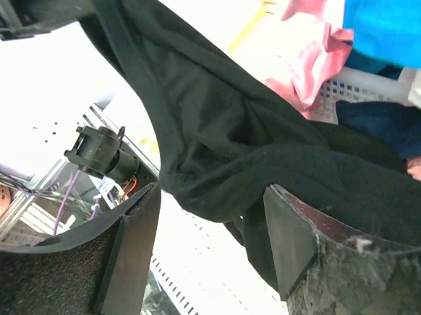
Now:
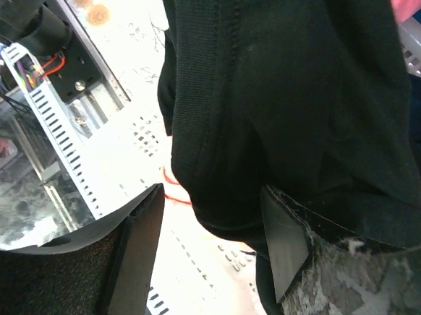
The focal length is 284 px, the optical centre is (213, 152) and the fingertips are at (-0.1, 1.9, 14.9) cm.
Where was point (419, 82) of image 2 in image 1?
[375, 104]
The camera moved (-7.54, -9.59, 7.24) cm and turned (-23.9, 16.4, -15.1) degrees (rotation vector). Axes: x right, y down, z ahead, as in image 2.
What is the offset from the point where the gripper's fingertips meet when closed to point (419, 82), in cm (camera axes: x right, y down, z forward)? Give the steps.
In image 1: (375, 104)
Lens distortion: small
Corrected for the turn = (375, 104) rotated by (23.9, -16.4, 15.1) degrees = (316, 18)
Shift in x = 316 - 419 = -103 px
Pixels from centre = 316 - 213 = 103 px
Depth = (focal length × move right - pixels from centre × move ahead) / shift = (284 × (-7.54) - 103 × 7.24) / (-103) = (-2141.36 - 745.72) / (-103) = -2887.08 / (-103) = 28.0 cm
Right of the camera ≈ 20.5 cm
Down from the camera ≈ -7.1 cm
Offset = (right, down, depth) - fingertips = (20.5, -7.1, 28.0) - (-0.1, 1.9, 14.9) = (20.6, -9.0, 13.1) cm
Would the fingertips close on that exact spot? no
